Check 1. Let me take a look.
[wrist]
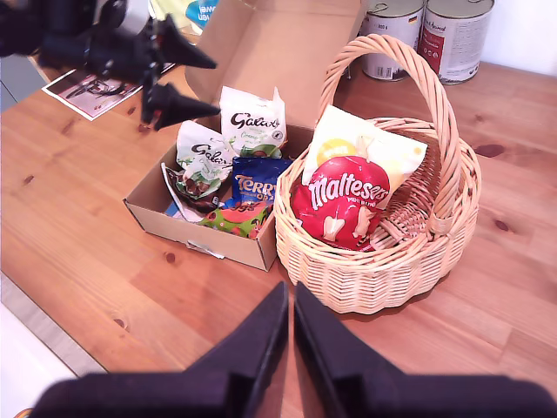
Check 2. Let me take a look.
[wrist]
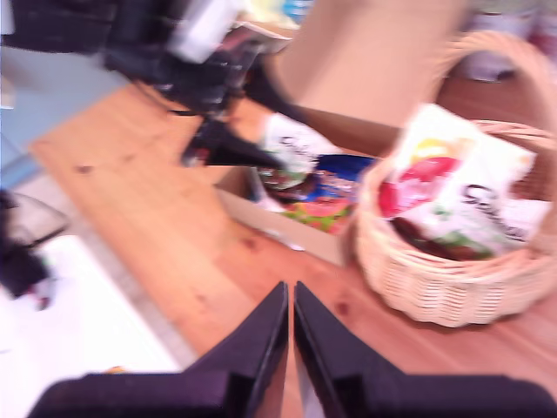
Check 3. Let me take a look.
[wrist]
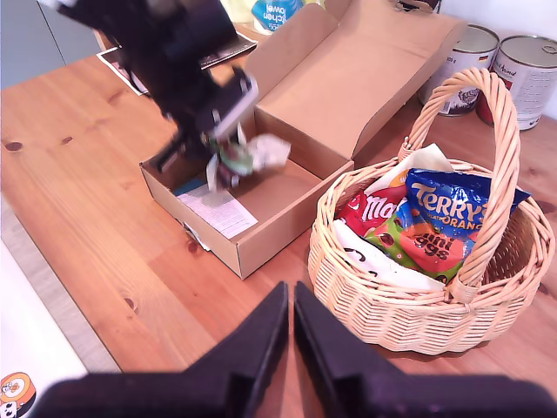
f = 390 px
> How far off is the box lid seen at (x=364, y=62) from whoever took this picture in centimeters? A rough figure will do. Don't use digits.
sixty centimetres
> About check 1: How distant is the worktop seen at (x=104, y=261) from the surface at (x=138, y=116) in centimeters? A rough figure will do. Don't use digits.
thirty-three centimetres
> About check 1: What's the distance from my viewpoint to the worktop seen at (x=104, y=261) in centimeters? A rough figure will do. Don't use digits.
fifty-four centimetres
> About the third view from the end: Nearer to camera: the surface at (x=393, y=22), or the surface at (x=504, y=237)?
the surface at (x=504, y=237)
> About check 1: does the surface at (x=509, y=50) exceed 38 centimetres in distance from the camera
yes
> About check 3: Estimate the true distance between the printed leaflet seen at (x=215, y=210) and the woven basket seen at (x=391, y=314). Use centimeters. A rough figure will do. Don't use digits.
twenty-nine centimetres
